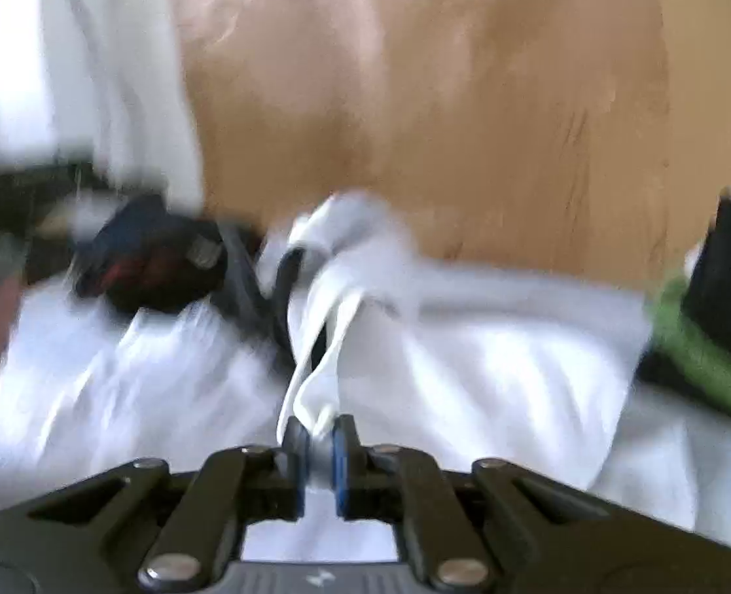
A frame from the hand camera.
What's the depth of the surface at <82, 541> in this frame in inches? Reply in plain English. Looking through the camera, the surface at <82, 541> is about 2.2 inches away.
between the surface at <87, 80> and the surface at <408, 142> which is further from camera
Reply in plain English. Of the surface at <87, 80> and the surface at <408, 142>, the one sitting further away is the surface at <87, 80>.
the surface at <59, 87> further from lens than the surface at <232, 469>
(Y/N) Y
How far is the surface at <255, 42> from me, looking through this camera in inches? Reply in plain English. The distance from the camera to the surface at <255, 42> is 24.0 inches.
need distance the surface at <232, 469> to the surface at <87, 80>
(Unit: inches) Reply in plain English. From the surface at <232, 469> to the surface at <87, 80> it is 40.2 inches.
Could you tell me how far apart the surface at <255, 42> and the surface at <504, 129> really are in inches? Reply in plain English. distance from the surface at <255, 42> to the surface at <504, 129> is roughly 14.6 inches
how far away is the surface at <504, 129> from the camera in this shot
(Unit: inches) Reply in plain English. The camera is separated from the surface at <504, 129> by 18.8 inches.
